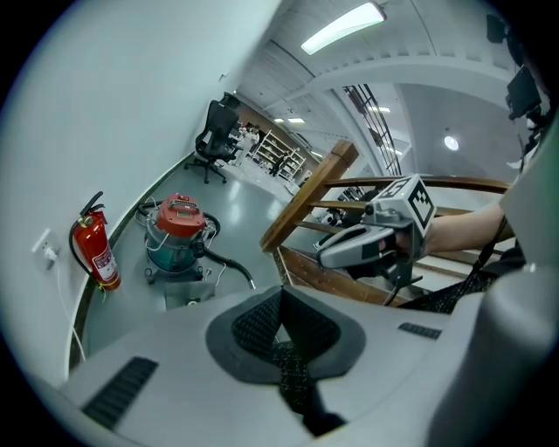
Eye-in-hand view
> Distance of the surface at (359, 233) relative to the surface at (328, 161)? A rough figure will do.
Approximately 40 inches.
> Distance of the surface at (306, 226) relative to the surface at (169, 184)? A rough figure will do.
Approximately 60 inches.
> Distance of the surface at (379, 146) relative to the surface at (307, 159)? A rough figure will do.
Approximately 110 inches.
> What is the depth value of the surface at (307, 159)? A rough figure will do.
Approximately 206 inches.
